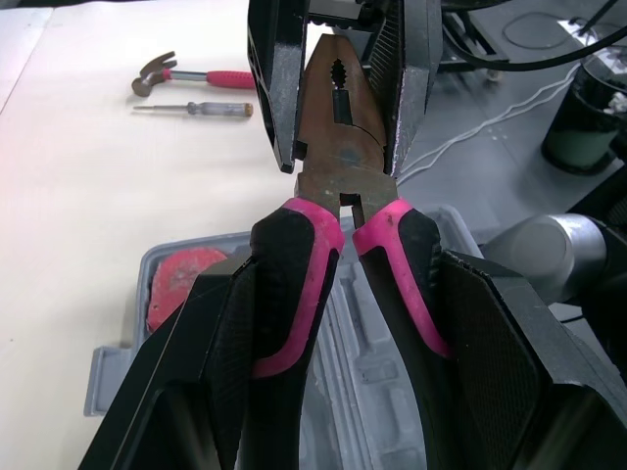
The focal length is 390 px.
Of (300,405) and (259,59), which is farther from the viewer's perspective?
(259,59)

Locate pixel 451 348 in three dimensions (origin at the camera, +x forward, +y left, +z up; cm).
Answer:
(7.9, -2.8, -2.3)

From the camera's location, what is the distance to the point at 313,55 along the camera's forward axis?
11.1 centimetres

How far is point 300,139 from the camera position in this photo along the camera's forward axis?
100 millimetres

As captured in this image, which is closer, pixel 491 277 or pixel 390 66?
pixel 491 277

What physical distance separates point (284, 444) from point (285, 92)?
0.08 m

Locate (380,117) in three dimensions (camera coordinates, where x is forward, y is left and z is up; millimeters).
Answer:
(109, -19, 33)

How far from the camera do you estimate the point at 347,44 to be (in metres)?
0.11

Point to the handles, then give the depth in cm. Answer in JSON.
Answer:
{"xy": [294, 295], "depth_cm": 7.7}

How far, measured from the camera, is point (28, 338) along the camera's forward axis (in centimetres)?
27.6

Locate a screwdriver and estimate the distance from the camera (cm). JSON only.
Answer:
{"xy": [196, 110], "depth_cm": 41.9}

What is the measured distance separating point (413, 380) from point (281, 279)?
0.04 m

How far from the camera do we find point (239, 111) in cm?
41.6

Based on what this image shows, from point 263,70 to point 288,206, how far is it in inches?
1.56

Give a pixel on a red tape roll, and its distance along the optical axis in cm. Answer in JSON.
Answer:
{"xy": [181, 282], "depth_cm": 27.1}

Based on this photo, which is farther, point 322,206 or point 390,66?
point 390,66

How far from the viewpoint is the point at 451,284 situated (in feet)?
0.27

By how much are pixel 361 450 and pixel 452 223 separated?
0.626ft

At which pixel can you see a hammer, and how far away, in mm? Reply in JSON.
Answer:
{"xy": [185, 71], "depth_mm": 451}

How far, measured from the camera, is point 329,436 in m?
0.22

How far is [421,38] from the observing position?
0.361 feet
